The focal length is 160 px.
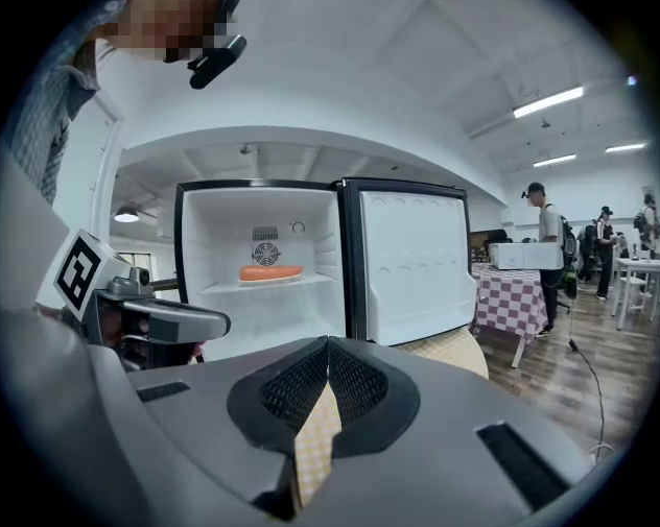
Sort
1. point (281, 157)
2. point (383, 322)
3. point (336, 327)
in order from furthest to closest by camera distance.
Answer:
point (281, 157), point (336, 327), point (383, 322)

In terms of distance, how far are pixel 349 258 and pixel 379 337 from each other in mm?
201

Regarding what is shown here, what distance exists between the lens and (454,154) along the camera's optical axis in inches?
78.18

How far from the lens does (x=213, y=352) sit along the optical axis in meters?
0.324

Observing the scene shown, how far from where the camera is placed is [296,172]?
133.18 inches

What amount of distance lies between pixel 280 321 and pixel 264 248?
27.0 centimetres

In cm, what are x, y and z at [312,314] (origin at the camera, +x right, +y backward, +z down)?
(-6.7, -59.4, 19.9)

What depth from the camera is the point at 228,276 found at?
48.9cm

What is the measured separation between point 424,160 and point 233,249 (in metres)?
2.389

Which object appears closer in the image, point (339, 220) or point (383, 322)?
point (383, 322)

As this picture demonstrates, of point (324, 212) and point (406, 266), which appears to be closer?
point (406, 266)

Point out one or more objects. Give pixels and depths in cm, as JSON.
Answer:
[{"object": "fan", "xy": [265, 249], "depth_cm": 53.0}, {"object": "open fridge", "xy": [310, 222], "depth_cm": 58.5}]

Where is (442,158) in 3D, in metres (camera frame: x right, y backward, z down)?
(1.711, -1.832, -1.608)

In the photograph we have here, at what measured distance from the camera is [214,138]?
3.091ft

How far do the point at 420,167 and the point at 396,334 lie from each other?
2.443 metres

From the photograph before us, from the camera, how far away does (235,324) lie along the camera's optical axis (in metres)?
0.495

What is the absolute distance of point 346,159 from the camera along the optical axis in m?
3.079

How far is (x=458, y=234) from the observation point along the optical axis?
40.3 centimetres
